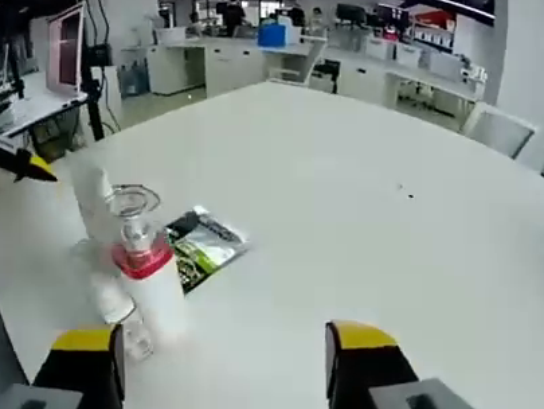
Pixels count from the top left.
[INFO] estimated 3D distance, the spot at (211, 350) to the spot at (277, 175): 34 cm
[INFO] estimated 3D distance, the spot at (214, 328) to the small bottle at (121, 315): 11 cm
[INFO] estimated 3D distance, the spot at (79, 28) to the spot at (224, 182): 51 cm
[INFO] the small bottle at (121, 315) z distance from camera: 18 cm
